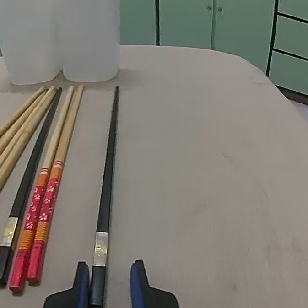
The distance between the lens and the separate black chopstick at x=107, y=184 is 16.8 centimetres.
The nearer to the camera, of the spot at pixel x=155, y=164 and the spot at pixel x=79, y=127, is the spot at pixel x=155, y=164.
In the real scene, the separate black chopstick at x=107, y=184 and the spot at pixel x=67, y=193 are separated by 2.6 centimetres, point to point.
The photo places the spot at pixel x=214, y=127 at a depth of 23.4 centimetres.
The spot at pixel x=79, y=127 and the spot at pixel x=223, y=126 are 12.1 centimetres apart.
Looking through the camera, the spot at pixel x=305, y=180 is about 18.3 centimetres away.
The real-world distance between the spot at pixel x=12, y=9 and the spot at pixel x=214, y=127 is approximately 24.5 centimetres.
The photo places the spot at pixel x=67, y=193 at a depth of 16.3 centimetres.
